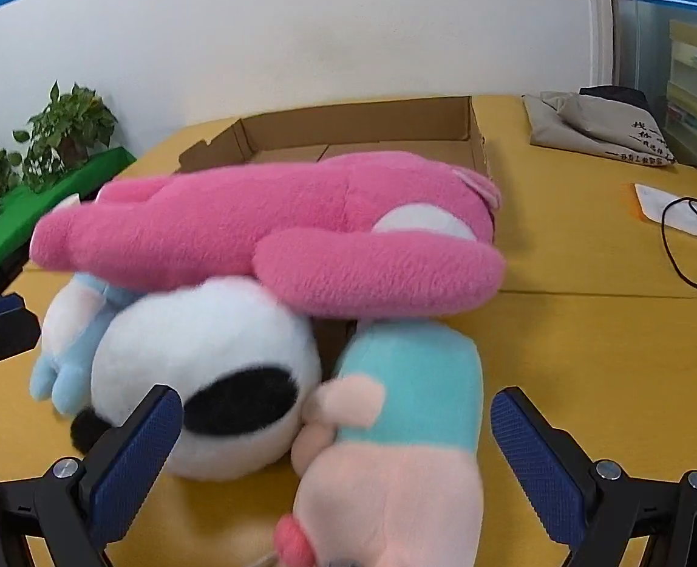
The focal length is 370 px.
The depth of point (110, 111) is 110cm.
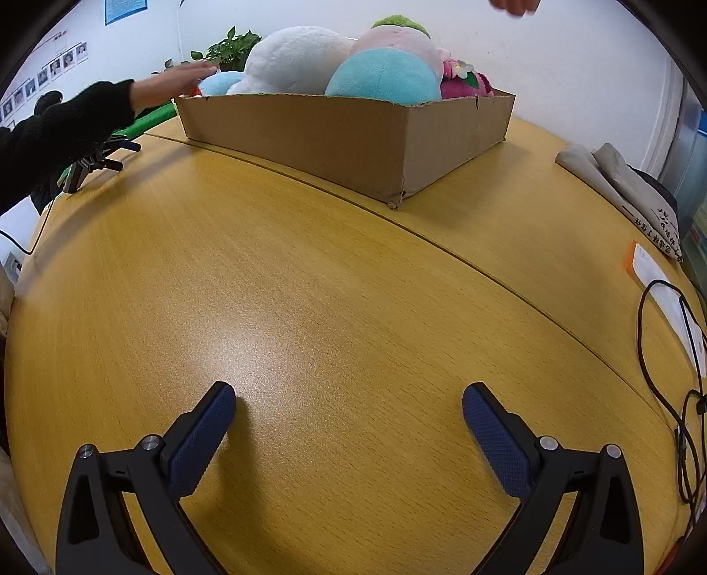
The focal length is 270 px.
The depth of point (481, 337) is 14cm.
